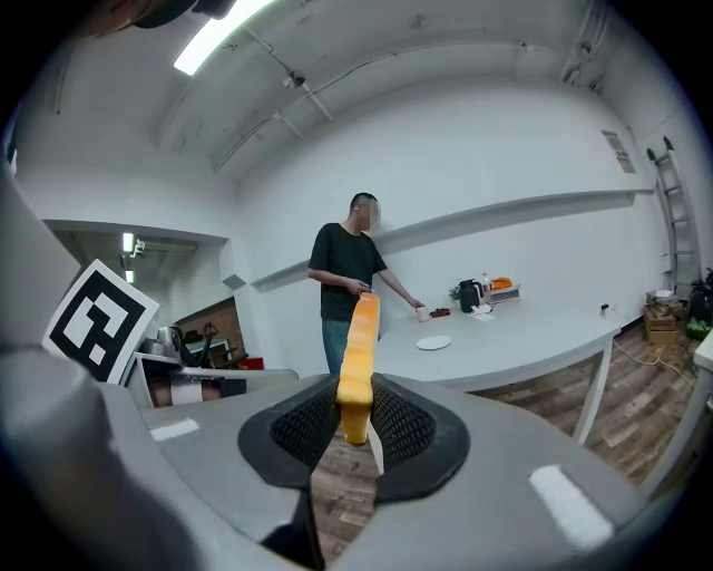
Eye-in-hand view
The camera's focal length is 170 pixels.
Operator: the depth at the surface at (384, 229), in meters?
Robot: About 1.289m
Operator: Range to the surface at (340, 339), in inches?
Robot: About 43.5in
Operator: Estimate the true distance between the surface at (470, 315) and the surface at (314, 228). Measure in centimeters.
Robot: About 146.9cm
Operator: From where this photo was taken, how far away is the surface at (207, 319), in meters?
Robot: About 2.657m
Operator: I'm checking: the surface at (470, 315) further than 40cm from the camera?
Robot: Yep
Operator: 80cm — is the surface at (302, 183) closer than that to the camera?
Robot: Nope
